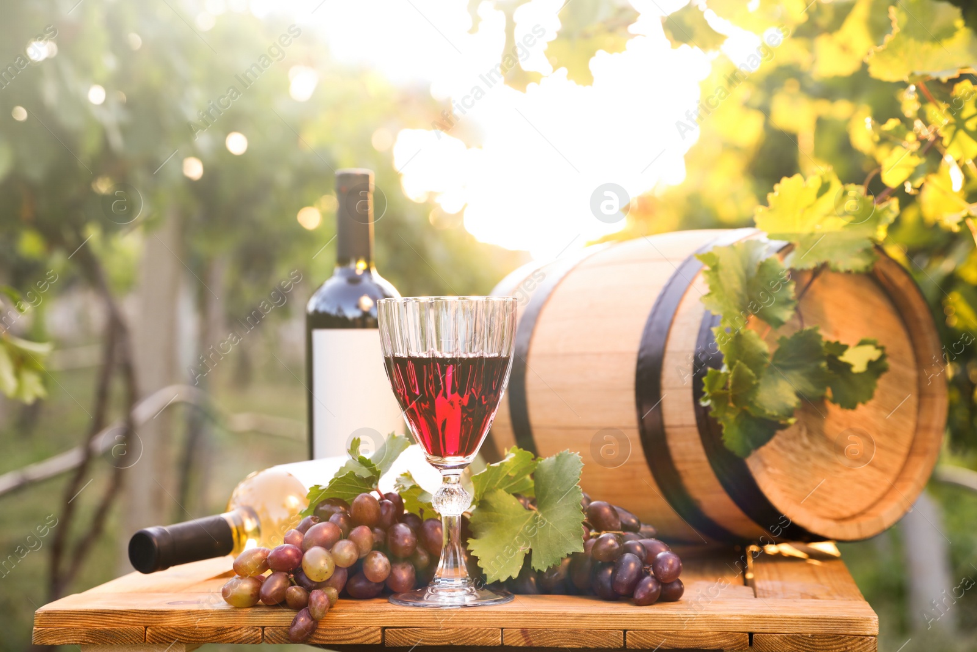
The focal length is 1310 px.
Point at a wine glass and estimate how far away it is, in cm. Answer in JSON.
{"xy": [449, 407], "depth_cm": 83.8}
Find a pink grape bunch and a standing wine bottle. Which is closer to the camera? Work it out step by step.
Pink grape bunch: at (338, 560), depth ≈ 80.0 cm
Standing wine bottle: at (349, 332), depth ≈ 104.1 cm
Depths: 80.0 < 104.1
Answer: pink grape bunch
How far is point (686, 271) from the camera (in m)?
1.013
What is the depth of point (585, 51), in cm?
120.3
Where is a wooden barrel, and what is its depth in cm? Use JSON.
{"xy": [654, 417], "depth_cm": 96.7}
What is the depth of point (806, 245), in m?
0.950
